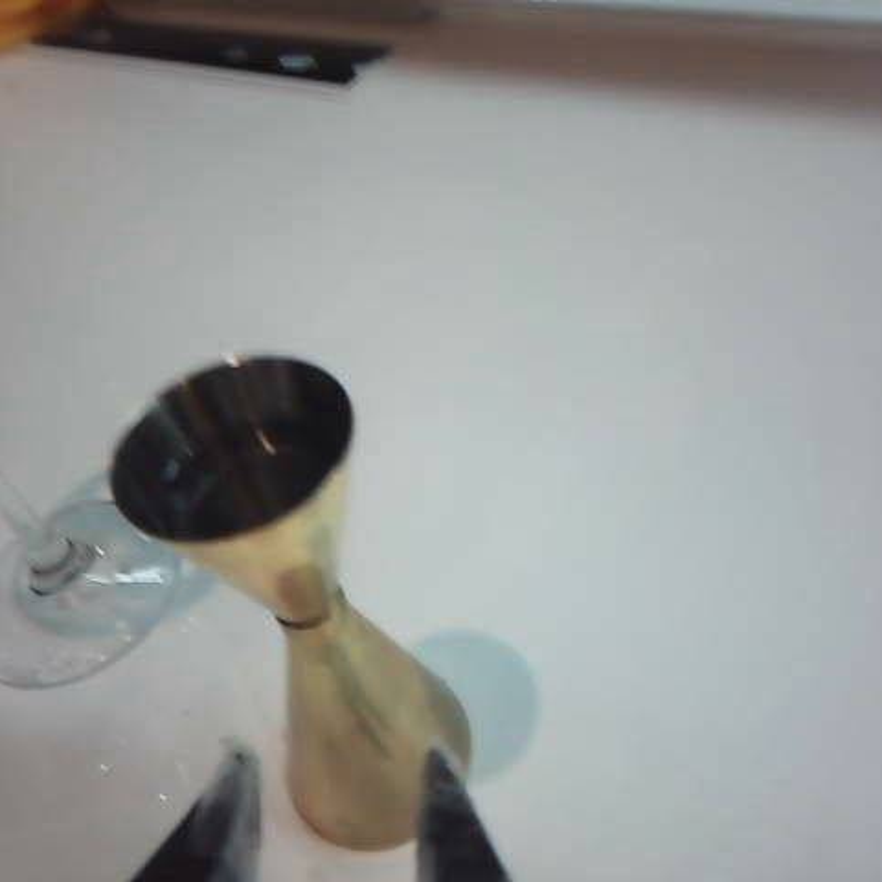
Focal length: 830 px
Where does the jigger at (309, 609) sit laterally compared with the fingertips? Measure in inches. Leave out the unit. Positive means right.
-0.6
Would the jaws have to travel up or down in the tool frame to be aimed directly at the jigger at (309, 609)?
down
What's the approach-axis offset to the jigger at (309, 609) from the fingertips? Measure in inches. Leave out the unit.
2.4
